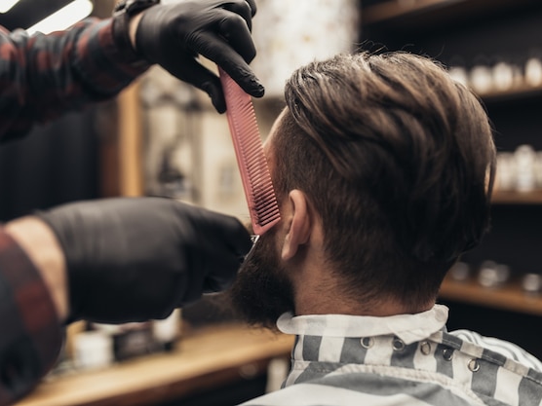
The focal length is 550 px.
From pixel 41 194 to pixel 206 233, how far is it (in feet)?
6.32

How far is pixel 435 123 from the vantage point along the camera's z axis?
0.93 metres

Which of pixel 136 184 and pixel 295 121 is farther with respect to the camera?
pixel 136 184

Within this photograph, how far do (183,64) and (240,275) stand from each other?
1.60 ft

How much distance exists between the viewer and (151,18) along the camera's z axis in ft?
4.04

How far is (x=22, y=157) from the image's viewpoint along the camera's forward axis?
2490mm

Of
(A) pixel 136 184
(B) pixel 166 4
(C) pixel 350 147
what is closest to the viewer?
(C) pixel 350 147

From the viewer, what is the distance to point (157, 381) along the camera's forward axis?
8.21 feet

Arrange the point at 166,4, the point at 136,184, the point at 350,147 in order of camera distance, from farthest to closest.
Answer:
the point at 136,184 > the point at 166,4 > the point at 350,147

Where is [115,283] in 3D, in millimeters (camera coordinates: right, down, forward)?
(-195, 101, 691)

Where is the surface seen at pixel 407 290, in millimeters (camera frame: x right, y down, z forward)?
(256, 164, 1031)

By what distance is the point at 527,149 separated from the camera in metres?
3.05

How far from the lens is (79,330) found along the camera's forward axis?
104 inches

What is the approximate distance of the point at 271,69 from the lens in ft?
9.62

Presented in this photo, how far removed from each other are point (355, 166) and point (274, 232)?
0.26 meters

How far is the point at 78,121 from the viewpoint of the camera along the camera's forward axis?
2.66 m

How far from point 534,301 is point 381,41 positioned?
1962 millimetres

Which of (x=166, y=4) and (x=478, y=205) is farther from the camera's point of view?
(x=166, y=4)

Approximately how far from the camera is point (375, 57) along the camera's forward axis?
1055mm

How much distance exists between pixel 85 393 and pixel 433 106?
1.98 meters

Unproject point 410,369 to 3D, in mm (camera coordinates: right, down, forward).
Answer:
(244, 291, 964)

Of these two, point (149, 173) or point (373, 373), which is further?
point (149, 173)

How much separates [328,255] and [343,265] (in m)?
0.04
